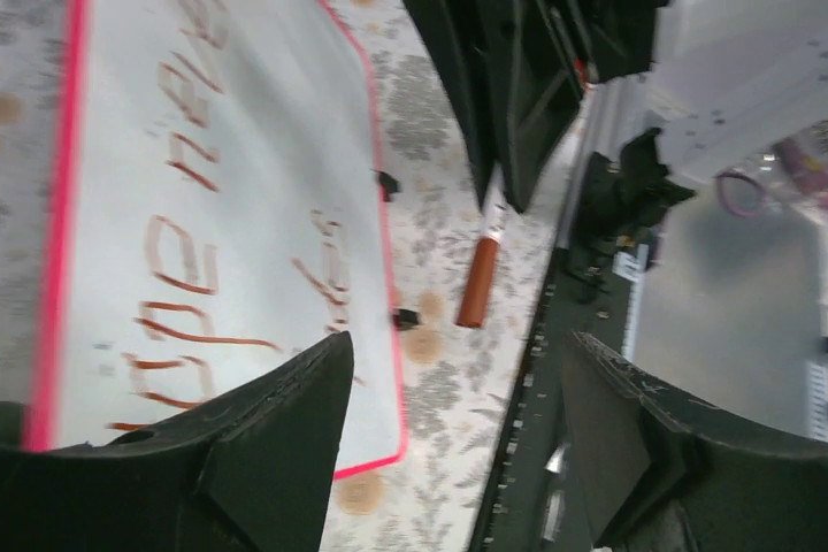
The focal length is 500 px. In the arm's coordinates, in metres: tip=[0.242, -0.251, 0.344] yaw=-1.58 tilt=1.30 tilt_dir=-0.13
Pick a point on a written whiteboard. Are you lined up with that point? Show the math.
Written whiteboard: pixel (221, 236)
Where the gripper would land if it went straight down: (300, 439)
Error right in the picture ~ -0.081 m
Error up in the picture ~ 0.090 m
Picture right, in the arm's axes = (cos(yaw), sin(yaw)) = (cos(-1.58), sin(-1.58)) = (-0.009, -1.000)
Picture up, in the arm's axes = (-sin(yaw), cos(yaw)) = (1.000, -0.009)
Move = error right * picture right + error up * picture up = -0.081 * (-0.009, -1.000) + 0.090 * (1.000, -0.009) = (0.091, 0.080) m
New position = tip + move = (0.242, -0.251) + (0.091, 0.080) = (0.333, -0.171) m
Distance to move = sqrt(0.091**2 + 0.080**2) = 0.121 m
Lined up (within 0.02 m)? 0.121 >= 0.02, so no
